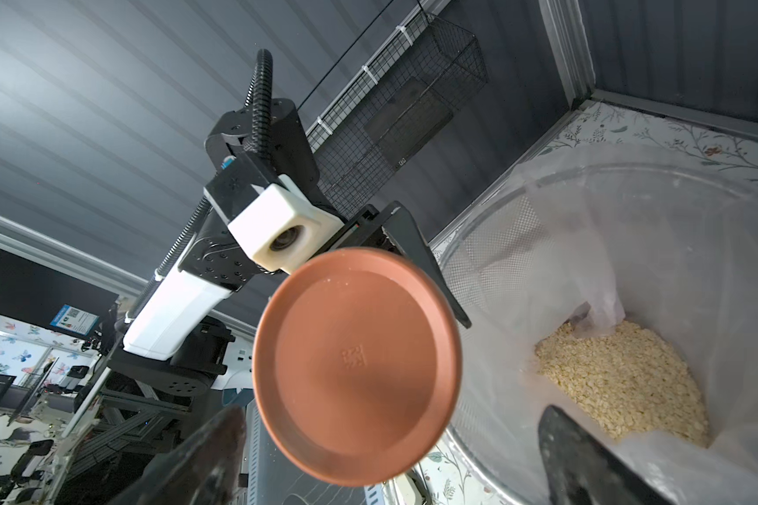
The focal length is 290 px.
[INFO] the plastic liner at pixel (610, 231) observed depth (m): 0.272
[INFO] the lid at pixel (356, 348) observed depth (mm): 100
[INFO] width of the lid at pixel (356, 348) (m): 0.071
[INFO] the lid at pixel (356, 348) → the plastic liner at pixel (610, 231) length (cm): 27.8
